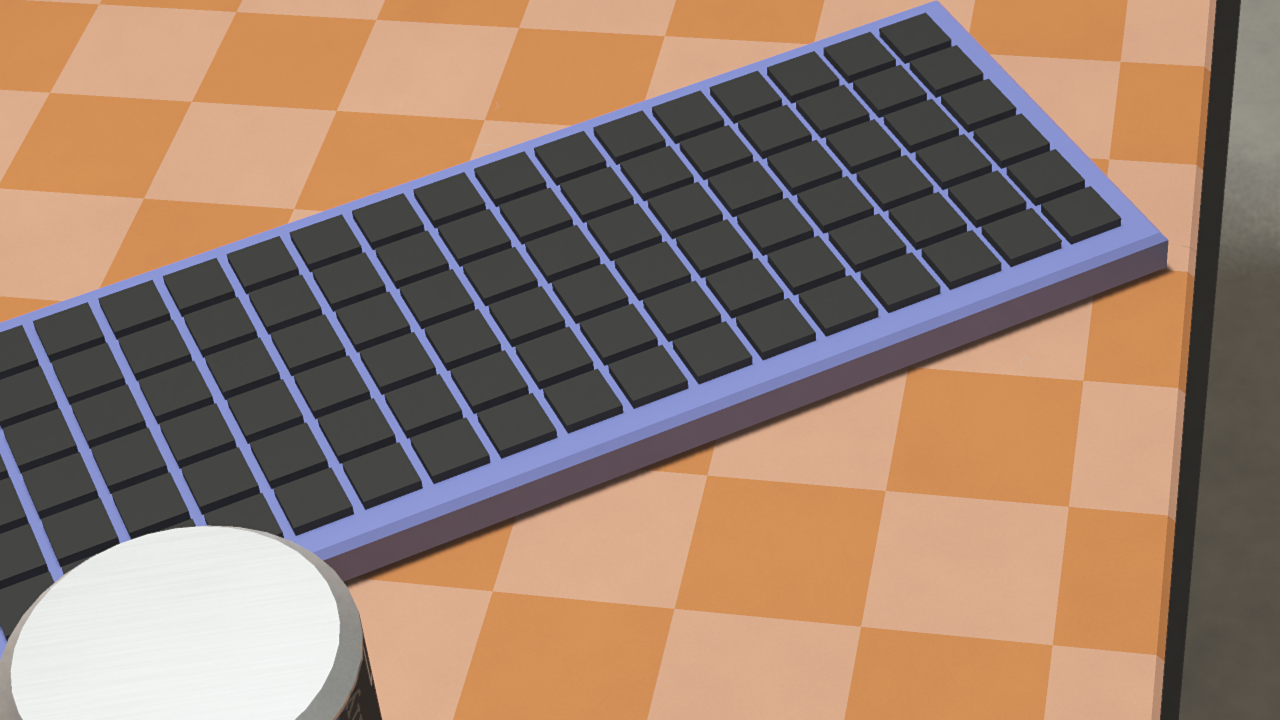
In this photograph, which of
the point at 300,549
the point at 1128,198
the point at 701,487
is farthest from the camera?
the point at 1128,198

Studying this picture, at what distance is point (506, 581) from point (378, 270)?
115 mm

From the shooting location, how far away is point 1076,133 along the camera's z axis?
2.717ft

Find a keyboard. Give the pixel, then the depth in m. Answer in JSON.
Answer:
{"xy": [556, 310], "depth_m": 0.763}

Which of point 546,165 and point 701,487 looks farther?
point 546,165

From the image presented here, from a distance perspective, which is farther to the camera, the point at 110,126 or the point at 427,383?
the point at 110,126

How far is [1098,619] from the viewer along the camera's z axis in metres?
0.690

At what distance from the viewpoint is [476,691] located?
0.688 metres

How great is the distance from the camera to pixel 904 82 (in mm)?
825

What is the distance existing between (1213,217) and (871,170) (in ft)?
1.522

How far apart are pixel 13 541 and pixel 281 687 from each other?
0.621ft

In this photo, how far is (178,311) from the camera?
77.9cm

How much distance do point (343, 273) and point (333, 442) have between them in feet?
0.221

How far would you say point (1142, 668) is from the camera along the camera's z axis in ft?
2.222

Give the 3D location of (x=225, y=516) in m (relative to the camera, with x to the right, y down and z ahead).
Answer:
(-0.106, 0.040, 0.715)

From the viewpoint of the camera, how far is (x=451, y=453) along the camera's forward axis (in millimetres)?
725

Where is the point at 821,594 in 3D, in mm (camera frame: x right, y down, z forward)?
(46, 59, 703)

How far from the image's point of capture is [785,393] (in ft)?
2.440
